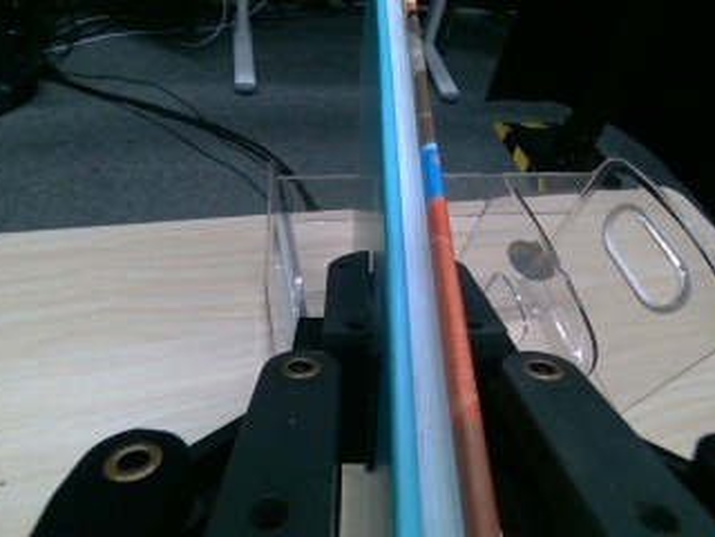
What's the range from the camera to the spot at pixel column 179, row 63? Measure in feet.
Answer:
5.6
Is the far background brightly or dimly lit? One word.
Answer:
Dimly
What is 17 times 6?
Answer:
It's 102
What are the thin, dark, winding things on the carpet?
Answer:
They are cables.
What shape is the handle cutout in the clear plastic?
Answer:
It is a long oval with rounded ends.
